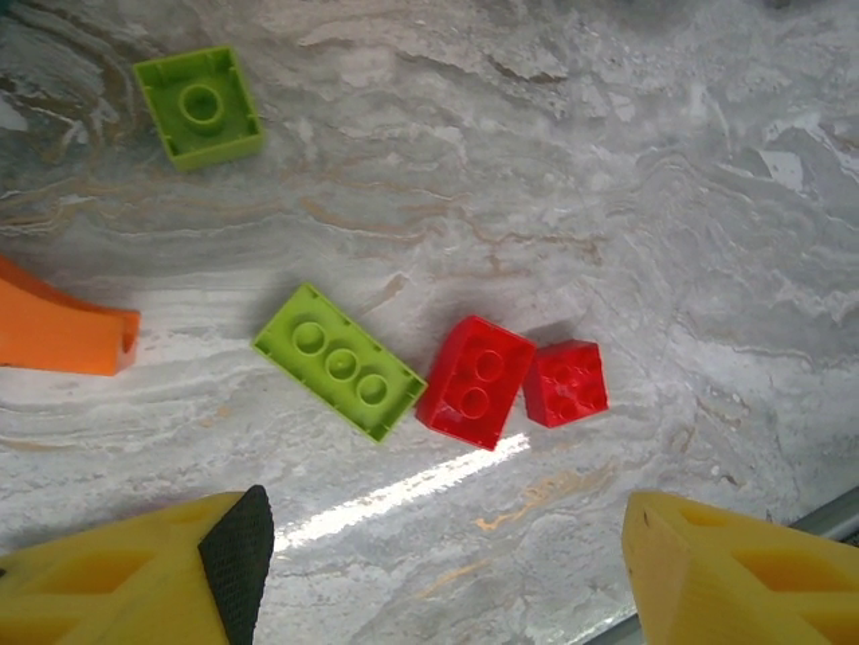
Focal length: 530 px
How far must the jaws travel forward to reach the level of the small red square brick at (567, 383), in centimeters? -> About 12.6 centimeters.
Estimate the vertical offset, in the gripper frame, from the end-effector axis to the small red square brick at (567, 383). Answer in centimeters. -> Down: 5.0 centimeters.
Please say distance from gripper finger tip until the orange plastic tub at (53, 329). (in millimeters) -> About 135 millimeters.
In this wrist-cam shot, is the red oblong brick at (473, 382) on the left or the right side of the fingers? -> Right.
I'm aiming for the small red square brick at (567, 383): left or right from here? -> Right.
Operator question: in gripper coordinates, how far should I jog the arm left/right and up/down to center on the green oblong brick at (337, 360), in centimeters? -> Left: 4.1 centimeters, down: 3.0 centimeters.
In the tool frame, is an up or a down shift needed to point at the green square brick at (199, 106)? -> Up.
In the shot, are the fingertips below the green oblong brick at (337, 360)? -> Yes.
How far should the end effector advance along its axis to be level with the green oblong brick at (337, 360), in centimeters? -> About 11.0 centimeters.
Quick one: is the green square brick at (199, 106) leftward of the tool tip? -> Yes.
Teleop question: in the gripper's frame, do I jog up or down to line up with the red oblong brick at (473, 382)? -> Down.
